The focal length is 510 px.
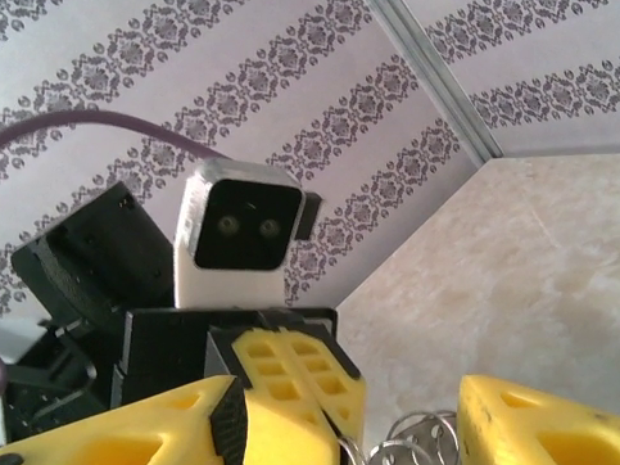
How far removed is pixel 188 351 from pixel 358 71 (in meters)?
0.69

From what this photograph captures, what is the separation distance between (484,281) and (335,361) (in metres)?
0.42

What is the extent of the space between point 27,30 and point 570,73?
2.332 feet

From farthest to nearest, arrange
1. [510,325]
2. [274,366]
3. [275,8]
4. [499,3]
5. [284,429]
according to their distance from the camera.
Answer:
1. [275,8]
2. [499,3]
3. [510,325]
4. [274,366]
5. [284,429]

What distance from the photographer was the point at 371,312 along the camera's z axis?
0.70 meters

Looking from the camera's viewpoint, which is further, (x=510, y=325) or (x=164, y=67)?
(x=164, y=67)

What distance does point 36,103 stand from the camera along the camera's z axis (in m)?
0.69

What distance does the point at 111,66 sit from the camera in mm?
710

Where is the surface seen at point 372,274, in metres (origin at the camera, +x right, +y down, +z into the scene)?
(0.099, 0.065, 0.790)

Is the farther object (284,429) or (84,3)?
(84,3)

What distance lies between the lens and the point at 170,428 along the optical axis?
0.242 feet

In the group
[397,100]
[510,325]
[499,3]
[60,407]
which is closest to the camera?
[60,407]

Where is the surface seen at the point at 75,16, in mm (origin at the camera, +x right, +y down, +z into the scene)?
(-317, -293, 690)

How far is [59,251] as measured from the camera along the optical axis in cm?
25.9

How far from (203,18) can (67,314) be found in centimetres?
57.9

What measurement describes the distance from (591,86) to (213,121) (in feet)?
1.71

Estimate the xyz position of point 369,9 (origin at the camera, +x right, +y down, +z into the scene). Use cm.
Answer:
(9.6, -36.2, 80.0)

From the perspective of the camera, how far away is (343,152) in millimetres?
817

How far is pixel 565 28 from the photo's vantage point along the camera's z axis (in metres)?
0.57

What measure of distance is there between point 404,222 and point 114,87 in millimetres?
494

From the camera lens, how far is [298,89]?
786mm

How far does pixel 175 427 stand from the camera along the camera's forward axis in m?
0.07

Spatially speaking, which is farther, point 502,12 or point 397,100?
point 397,100
